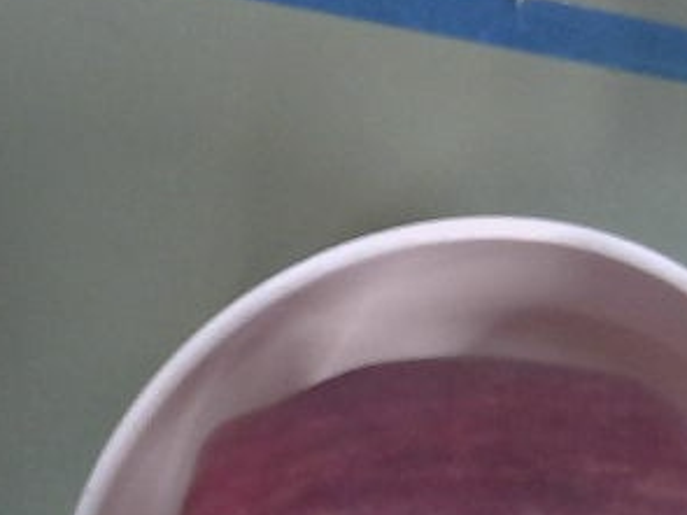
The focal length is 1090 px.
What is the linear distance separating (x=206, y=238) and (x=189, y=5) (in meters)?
0.040

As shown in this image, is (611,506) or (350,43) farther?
(350,43)

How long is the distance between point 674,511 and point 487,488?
22mm

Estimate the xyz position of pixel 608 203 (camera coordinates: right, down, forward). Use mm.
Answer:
(50, -10, 207)

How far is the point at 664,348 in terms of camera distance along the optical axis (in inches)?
7.33

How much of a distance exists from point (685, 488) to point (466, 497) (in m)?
0.027

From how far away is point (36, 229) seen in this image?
7.50 inches

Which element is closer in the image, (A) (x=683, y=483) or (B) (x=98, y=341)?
(A) (x=683, y=483)

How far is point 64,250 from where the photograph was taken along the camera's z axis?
19.2 centimetres

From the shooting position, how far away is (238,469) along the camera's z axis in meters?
0.133

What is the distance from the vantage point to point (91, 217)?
0.629 ft

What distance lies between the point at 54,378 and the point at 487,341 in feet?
0.255

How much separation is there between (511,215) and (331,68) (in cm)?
4.3

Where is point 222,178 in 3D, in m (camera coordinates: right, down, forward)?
(-0.021, -0.014, 0.195)

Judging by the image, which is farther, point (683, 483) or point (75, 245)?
point (75, 245)

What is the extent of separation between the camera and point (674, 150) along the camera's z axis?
0.208m

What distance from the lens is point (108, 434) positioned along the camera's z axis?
0.197 m

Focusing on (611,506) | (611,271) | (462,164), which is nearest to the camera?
(611,506)

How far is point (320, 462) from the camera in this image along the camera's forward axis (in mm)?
127

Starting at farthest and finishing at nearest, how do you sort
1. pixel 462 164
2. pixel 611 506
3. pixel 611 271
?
pixel 462 164 → pixel 611 271 → pixel 611 506

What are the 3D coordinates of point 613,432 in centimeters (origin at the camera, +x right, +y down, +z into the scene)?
(3.3, 2.1, 13.0)

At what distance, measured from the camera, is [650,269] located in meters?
0.175
